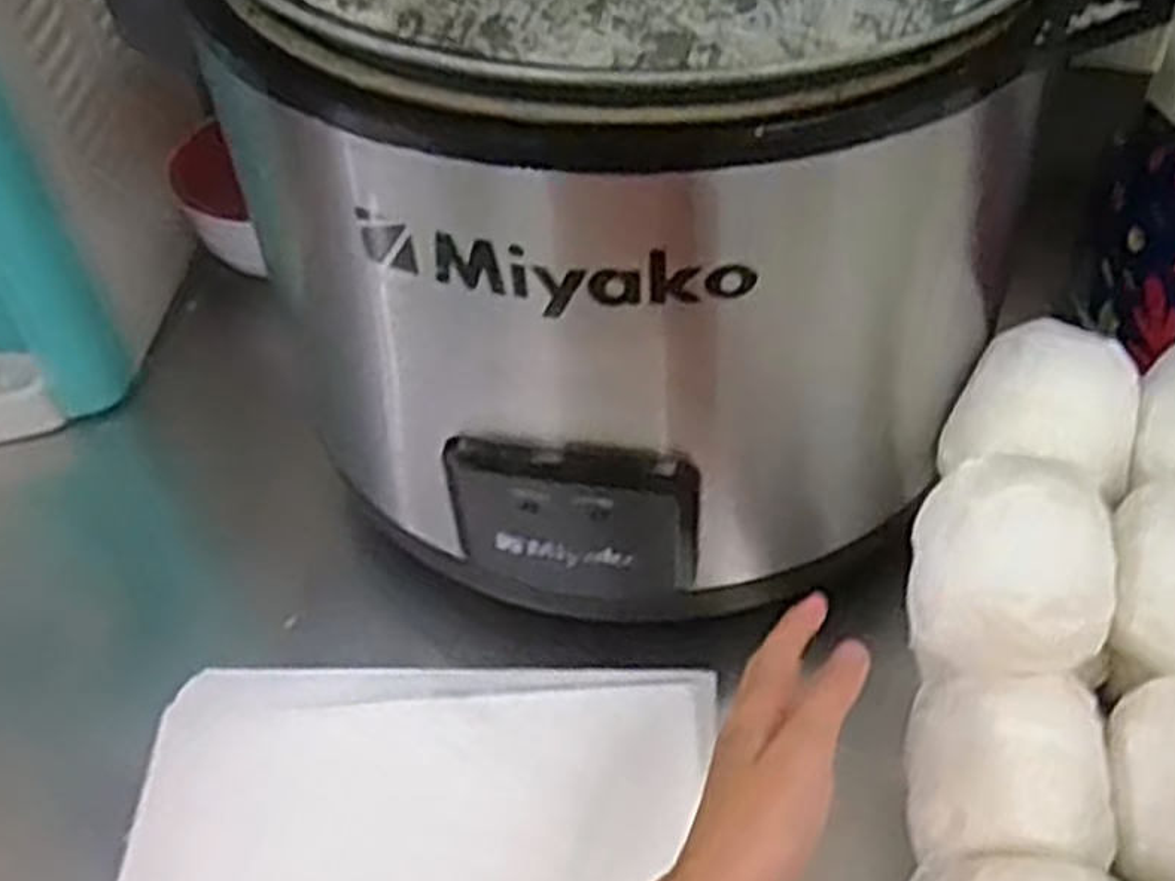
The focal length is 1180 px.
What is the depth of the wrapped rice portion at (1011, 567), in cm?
47.6
